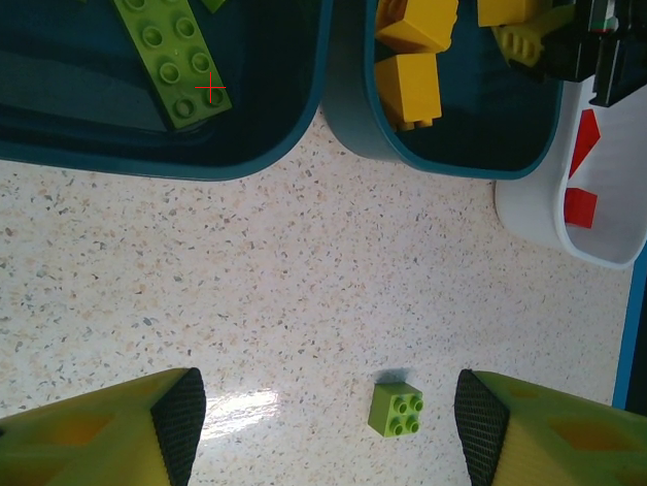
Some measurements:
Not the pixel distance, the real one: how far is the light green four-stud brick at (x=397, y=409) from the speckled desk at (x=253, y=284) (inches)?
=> 5.4 in
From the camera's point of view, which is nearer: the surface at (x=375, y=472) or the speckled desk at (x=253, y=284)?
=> the speckled desk at (x=253, y=284)
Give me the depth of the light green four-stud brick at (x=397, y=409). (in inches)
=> 11.0 in
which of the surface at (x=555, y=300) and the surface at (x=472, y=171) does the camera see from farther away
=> the surface at (x=555, y=300)
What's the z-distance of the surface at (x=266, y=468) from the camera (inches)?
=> 10.1 in
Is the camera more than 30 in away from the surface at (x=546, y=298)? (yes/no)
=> no
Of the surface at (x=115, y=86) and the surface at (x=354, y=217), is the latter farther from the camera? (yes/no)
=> yes
